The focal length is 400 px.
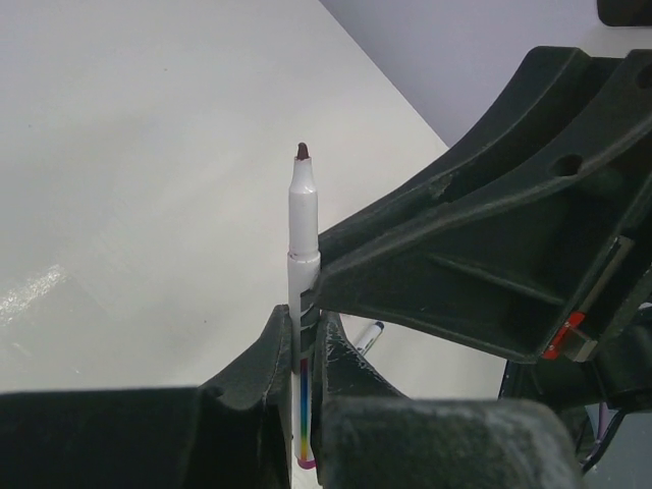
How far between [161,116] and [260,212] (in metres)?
0.114

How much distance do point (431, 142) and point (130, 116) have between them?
0.423 m

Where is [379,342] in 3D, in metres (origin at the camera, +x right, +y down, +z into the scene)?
(0.043, 0.084, 0.353)

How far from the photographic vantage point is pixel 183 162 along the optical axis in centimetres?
32.2

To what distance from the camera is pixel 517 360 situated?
0.450 feet

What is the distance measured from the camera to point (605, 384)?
0.369 m

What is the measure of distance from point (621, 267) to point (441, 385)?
27.4 centimetres

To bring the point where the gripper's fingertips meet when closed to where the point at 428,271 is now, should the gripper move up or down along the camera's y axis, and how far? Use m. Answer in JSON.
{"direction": "up", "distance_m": 0.018}

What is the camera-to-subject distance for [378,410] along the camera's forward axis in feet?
0.110

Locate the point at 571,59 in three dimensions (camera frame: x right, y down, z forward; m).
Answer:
(0.082, -0.064, 0.134)

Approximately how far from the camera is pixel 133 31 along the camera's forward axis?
35.7cm

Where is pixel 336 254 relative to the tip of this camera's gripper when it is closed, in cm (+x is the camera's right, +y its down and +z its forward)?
(1.0, -2.3, -2.2)

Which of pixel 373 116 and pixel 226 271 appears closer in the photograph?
pixel 226 271

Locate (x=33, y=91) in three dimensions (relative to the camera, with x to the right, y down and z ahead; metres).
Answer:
(-0.210, -0.111, 0.276)

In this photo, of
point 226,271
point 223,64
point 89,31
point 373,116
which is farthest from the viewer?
point 373,116

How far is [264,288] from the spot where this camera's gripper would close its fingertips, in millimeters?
168

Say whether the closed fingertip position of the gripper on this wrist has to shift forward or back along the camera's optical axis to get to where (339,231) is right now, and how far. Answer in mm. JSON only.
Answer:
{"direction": "back", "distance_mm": 20}

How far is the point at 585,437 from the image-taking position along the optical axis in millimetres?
438

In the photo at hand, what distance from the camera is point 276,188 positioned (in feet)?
1.207

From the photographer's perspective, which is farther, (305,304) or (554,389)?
(554,389)

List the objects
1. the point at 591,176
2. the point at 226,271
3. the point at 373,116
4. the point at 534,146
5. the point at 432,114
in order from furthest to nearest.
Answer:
1. the point at 432,114
2. the point at 373,116
3. the point at 226,271
4. the point at 534,146
5. the point at 591,176

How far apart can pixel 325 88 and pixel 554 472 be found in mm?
515

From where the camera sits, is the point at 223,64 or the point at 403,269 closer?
the point at 403,269

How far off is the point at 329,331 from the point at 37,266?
0.204 meters

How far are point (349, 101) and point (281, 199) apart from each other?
0.719ft

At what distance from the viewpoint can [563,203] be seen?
4.90 inches

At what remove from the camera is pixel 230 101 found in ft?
1.269
